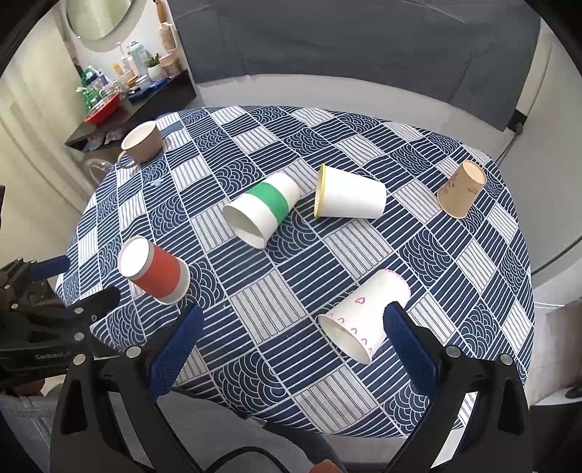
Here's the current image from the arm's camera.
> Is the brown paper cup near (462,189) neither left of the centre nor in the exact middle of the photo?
yes
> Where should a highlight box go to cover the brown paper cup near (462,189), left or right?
right
